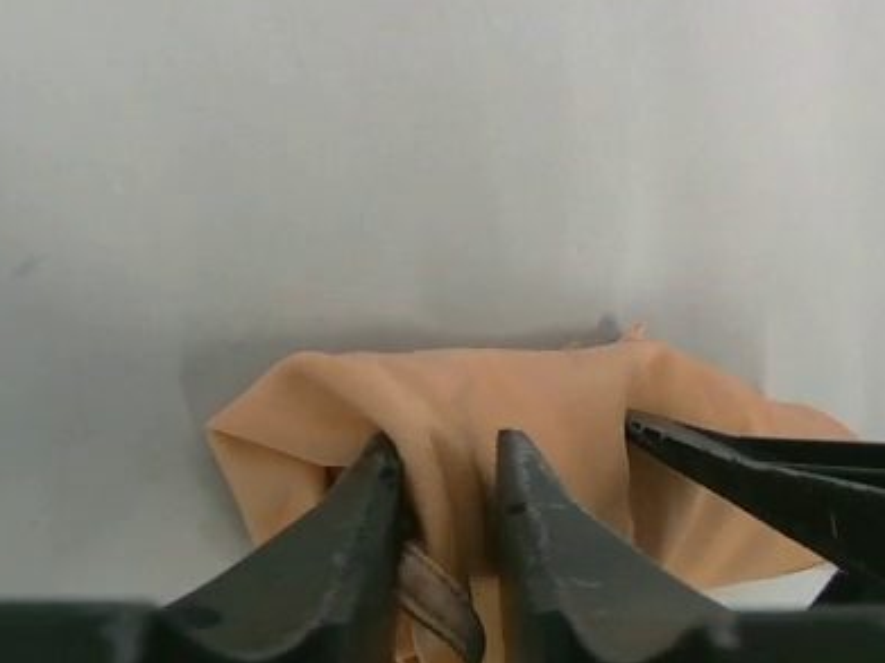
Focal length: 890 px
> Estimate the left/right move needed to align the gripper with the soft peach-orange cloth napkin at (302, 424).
2.2 cm left
